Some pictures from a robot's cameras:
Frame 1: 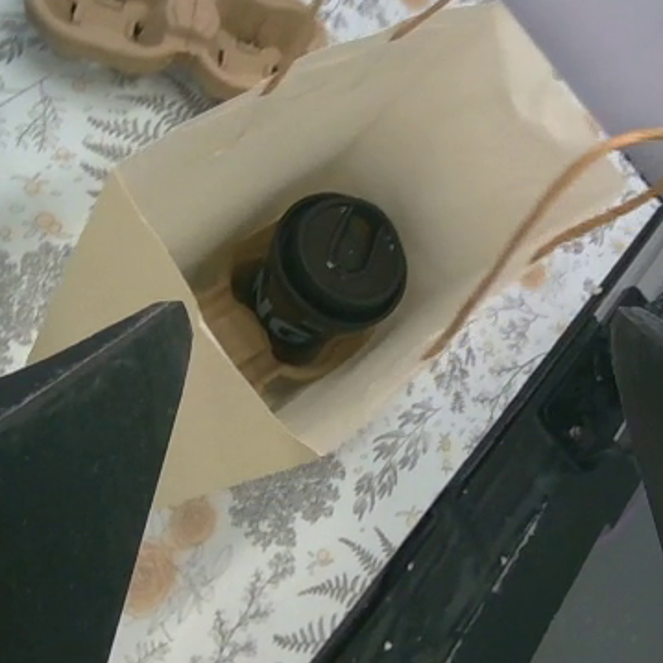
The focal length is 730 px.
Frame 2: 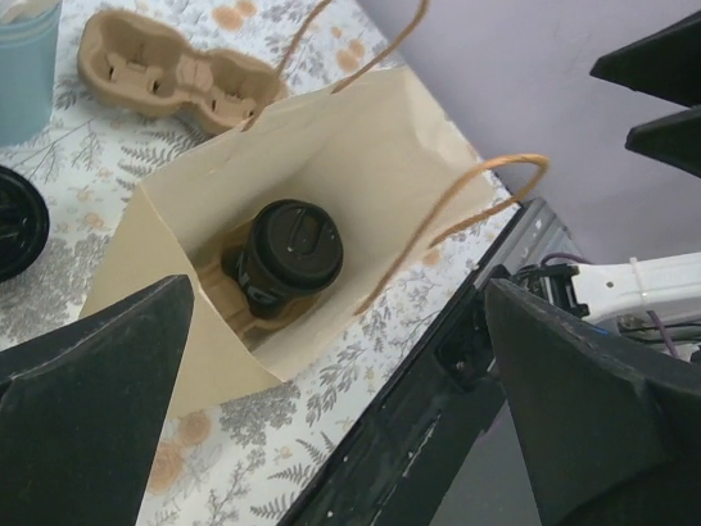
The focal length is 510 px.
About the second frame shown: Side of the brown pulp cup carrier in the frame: left.
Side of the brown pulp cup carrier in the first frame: left.
